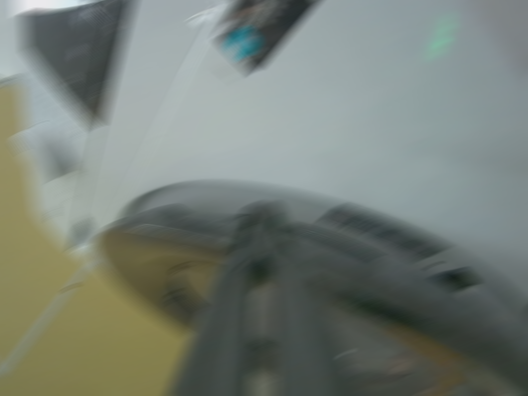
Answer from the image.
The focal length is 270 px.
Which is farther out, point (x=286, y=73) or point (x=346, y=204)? Point (x=346, y=204)
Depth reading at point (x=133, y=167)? 22.6 cm
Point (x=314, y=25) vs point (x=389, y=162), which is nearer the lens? Point (x=314, y=25)
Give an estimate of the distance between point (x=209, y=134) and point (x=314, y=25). 8.8 cm
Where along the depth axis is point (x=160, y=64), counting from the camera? 15.1 cm
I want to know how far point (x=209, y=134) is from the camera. 17.0 cm
